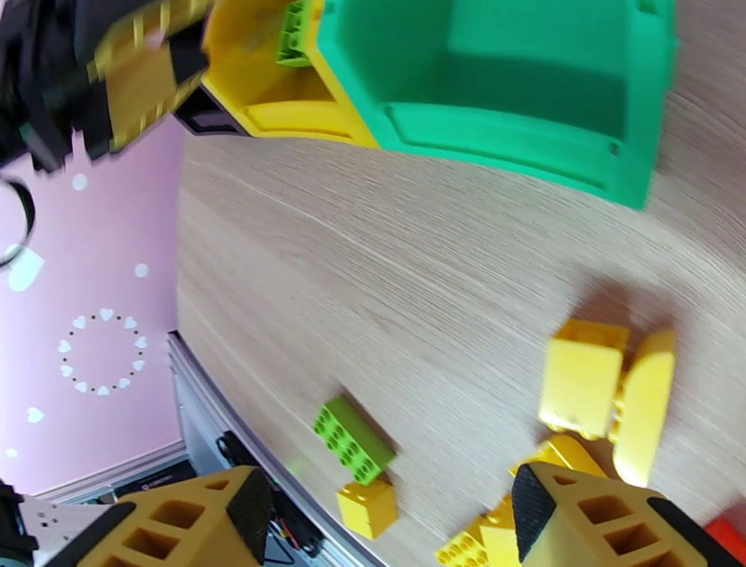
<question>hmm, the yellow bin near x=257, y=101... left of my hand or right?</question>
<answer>Left.</answer>
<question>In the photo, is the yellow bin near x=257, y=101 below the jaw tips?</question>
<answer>No.</answer>
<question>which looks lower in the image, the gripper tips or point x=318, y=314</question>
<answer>The gripper tips.</answer>
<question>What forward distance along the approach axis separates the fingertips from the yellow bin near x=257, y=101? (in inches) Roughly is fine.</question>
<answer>8 in.</answer>
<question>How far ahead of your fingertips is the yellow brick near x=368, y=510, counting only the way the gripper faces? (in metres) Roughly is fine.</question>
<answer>0.10 m.</answer>
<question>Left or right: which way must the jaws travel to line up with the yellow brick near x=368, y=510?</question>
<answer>Left.</answer>
